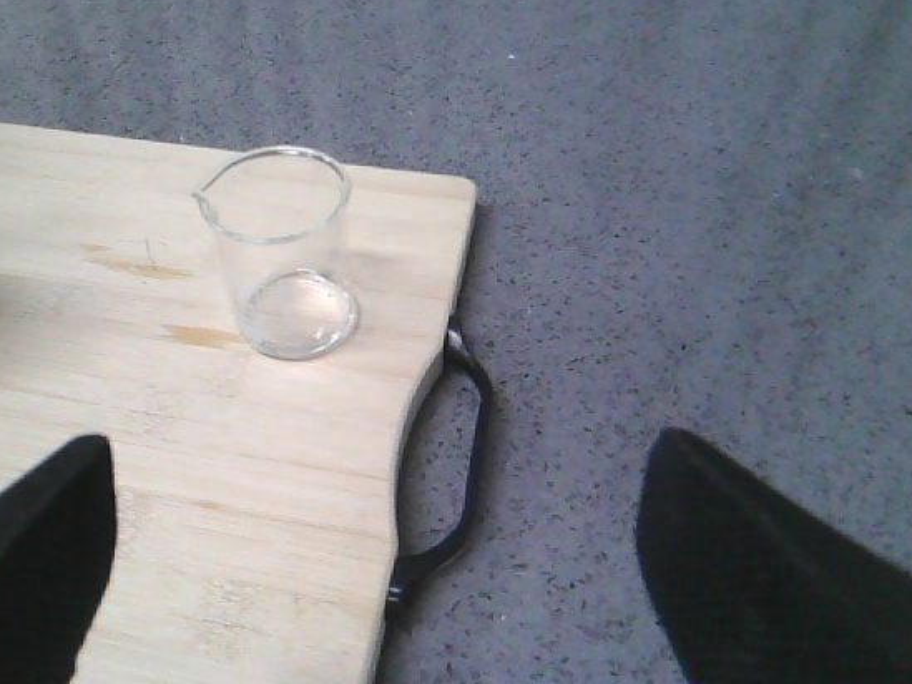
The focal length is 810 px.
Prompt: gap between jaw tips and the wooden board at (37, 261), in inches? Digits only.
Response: 10

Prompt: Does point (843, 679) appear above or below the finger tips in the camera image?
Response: below

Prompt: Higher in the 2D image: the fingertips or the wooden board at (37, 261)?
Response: the wooden board at (37, 261)

